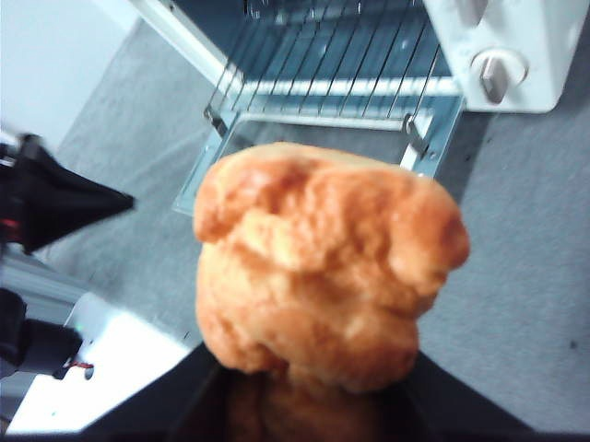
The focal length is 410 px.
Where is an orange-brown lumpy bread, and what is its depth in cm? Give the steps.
Pixel: (333, 246)
Edge pixels: (202, 245), (439, 287)
Size in pixels = √((439 - 202)² + (287 - 245)²) = 241 px
Real size ≈ 4.5 cm
Depth = focal length × real size / size in pixels = 410 × 4.5 / 241 = 7.7 cm
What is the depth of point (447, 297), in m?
0.320
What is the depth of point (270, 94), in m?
0.483
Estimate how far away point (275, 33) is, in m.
0.504
